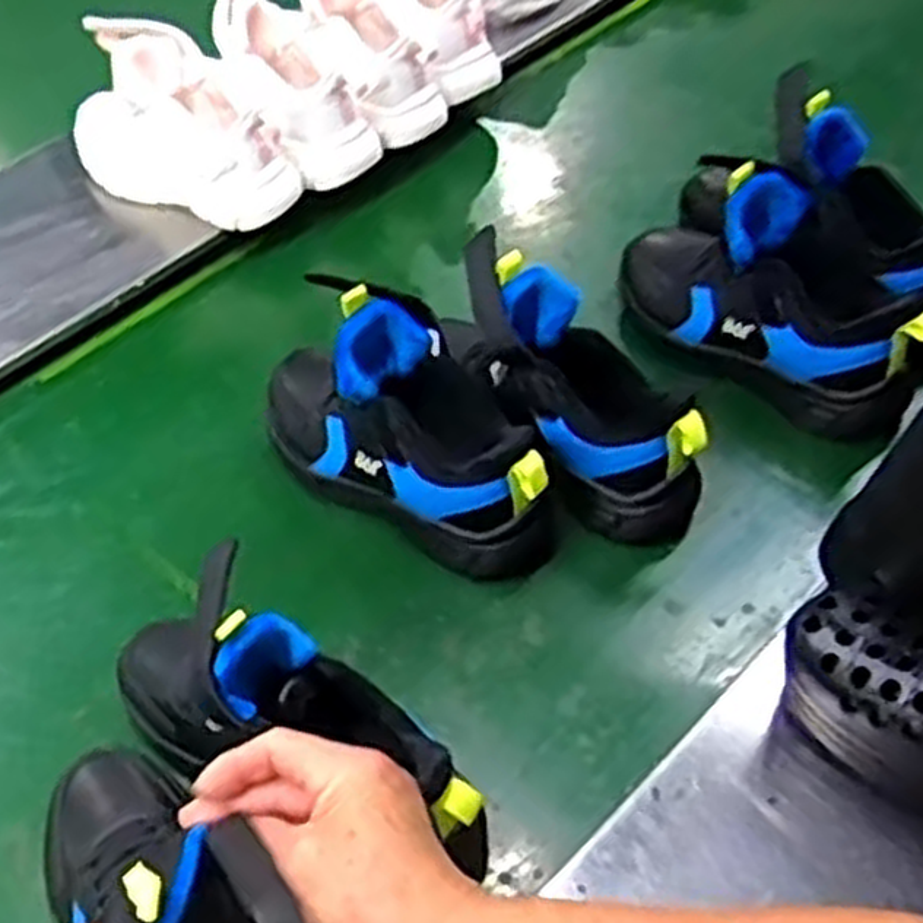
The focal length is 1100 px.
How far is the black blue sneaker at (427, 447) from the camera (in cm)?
73.3
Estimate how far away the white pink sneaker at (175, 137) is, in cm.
95.5
